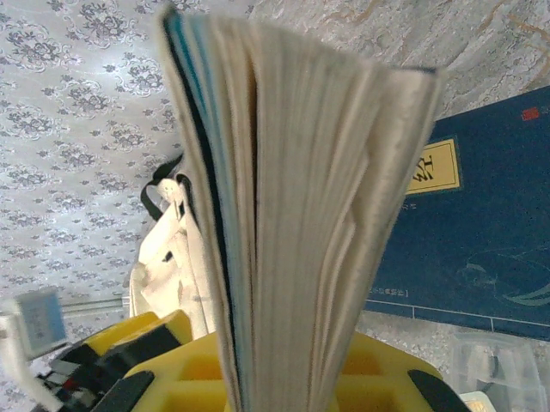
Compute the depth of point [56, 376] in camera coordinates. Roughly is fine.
24 centimetres.
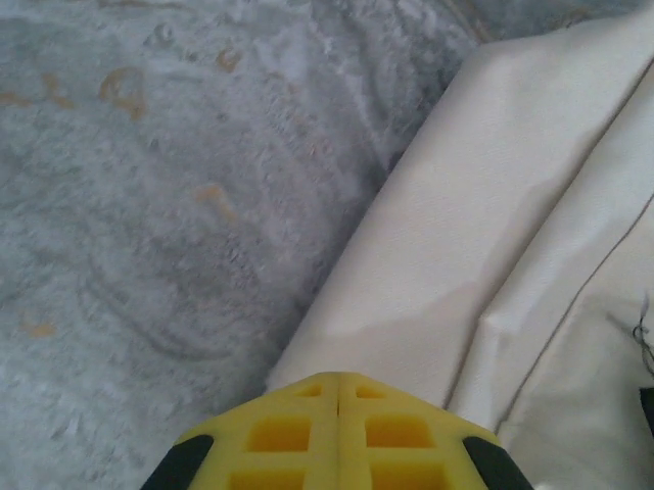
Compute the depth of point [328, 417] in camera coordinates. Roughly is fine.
7 centimetres.
